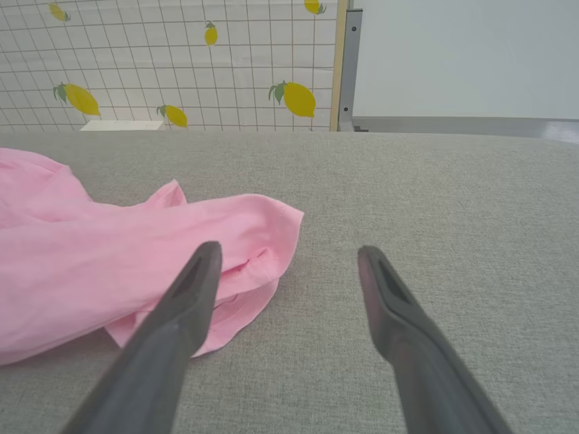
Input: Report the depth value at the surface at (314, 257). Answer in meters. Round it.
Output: That's 0.25 meters.
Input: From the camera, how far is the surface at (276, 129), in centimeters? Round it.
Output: The surface at (276, 129) sits about 92 centimeters away.
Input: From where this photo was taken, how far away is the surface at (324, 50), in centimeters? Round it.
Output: It's 79 centimeters away.
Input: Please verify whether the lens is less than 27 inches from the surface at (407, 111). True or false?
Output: false
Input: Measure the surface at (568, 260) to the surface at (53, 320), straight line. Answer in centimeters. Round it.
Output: Estimated: 33 centimeters.
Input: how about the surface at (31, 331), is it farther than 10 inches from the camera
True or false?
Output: false
